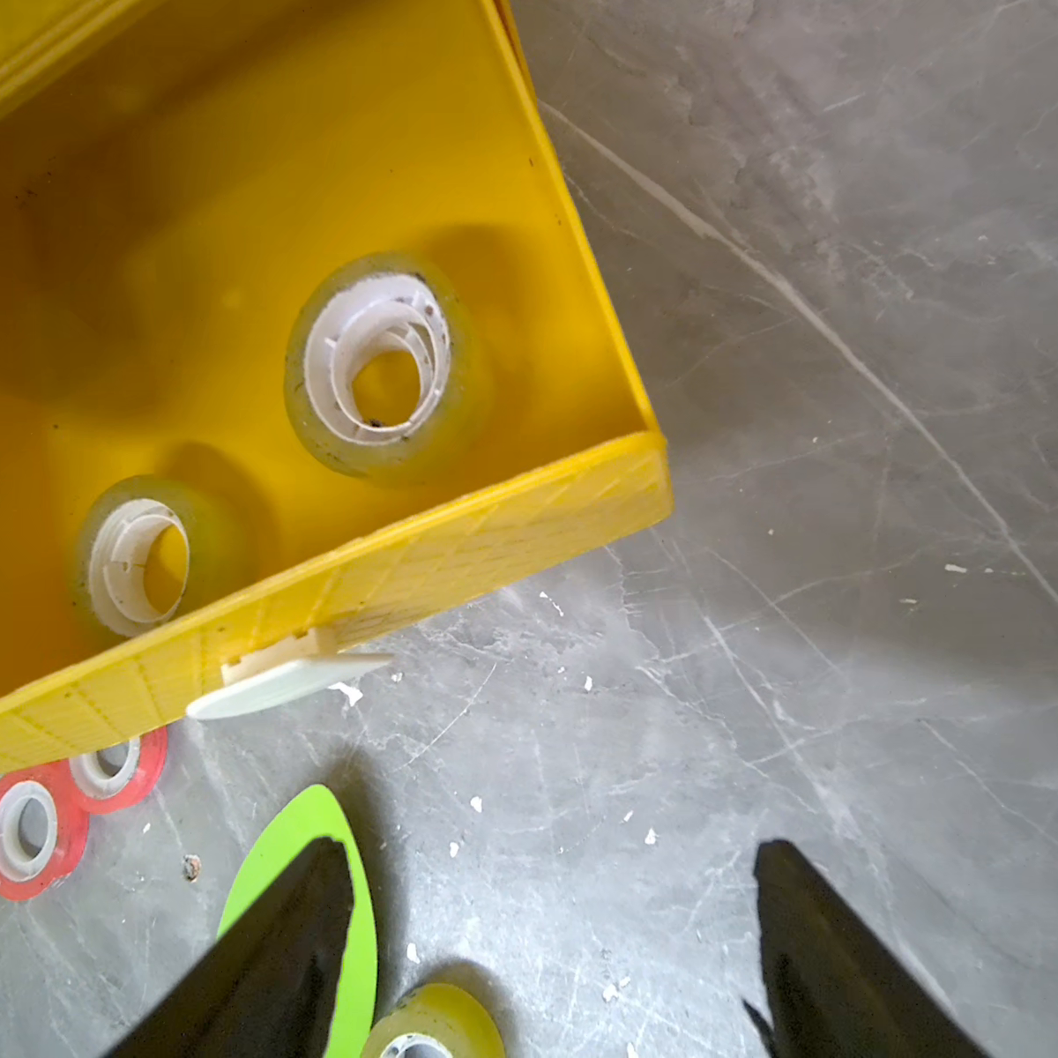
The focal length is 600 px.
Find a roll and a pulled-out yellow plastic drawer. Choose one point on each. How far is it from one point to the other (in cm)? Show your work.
Roll: pixel (383, 306), depth ≈ 14.7 cm
Pulled-out yellow plastic drawer: pixel (112, 244), depth ≈ 19.9 cm
Gap across the image ≈ 11.1 cm
Depth gap = 19.9 − 14.7 = 5.2 cm
Total distance = √(gap across the image² + depth gap²) = √(11.1² + 5.2²) = 12.3 cm
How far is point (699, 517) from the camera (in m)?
0.218
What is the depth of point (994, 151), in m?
0.213
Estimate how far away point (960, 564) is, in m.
0.195
